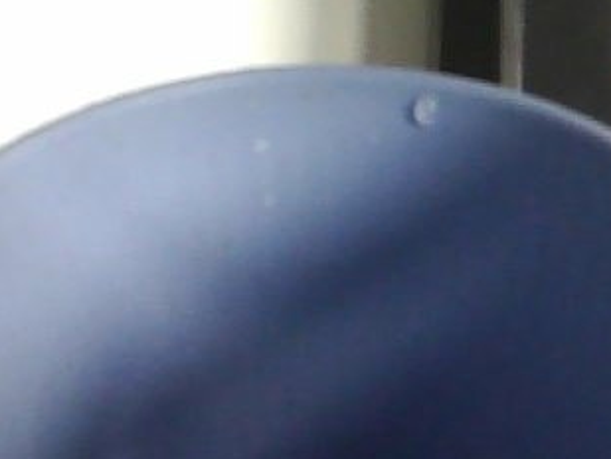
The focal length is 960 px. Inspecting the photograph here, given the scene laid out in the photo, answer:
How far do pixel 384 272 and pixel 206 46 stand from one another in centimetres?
28.6

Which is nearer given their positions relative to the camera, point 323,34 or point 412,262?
point 412,262

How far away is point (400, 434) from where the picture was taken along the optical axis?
0.392 ft

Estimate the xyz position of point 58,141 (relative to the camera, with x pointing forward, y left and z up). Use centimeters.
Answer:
(9.4, 2.4, 0.8)

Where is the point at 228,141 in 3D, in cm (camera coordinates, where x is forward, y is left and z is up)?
(10.1, 0.8, 0.9)

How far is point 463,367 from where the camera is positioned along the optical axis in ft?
0.364

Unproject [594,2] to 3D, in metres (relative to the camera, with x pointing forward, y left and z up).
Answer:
(0.341, -0.101, 0.079)

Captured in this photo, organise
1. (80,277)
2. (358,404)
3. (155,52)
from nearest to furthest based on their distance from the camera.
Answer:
1. (80,277)
2. (358,404)
3. (155,52)

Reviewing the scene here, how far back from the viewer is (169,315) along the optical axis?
106 mm

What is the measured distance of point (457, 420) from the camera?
0.374 ft

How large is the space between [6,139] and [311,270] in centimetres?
28.4

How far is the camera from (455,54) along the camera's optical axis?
12.37 inches

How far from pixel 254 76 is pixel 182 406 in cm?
3.9

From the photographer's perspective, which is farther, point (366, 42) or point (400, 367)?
point (366, 42)

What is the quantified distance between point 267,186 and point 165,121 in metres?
0.013

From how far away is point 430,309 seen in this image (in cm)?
11.0

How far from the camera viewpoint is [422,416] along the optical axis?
0.117 metres

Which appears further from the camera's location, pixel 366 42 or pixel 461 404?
pixel 366 42

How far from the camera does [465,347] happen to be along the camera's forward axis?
11.0 cm

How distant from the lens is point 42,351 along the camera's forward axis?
0.311ft

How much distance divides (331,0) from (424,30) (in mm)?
39

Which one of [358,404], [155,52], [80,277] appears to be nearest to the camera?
[80,277]
